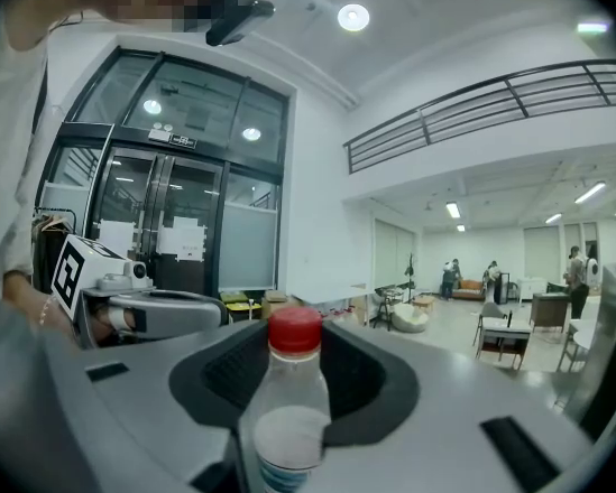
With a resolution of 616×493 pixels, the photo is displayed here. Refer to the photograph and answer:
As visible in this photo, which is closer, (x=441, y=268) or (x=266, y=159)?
(x=266, y=159)

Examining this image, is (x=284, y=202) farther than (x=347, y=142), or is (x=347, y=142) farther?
(x=347, y=142)

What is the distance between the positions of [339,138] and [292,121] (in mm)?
1172

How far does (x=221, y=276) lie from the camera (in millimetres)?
2171

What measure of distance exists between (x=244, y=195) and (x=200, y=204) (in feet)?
2.25

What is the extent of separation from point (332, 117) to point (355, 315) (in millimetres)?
4052

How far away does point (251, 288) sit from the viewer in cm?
244.7

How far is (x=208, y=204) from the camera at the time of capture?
2.01 meters

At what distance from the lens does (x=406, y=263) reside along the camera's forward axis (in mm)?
5557

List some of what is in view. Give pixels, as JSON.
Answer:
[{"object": "bottle", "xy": [286, 426]}]

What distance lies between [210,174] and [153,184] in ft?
2.54

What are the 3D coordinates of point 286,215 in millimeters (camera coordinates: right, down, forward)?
(-327, -476, 2553)

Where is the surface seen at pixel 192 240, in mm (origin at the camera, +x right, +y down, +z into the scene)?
(-1486, -67, 1897)

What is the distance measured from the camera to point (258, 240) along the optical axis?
251.9cm

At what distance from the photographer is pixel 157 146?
1.49 m

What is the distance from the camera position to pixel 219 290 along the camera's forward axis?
2.15 m

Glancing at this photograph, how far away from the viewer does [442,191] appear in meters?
2.87
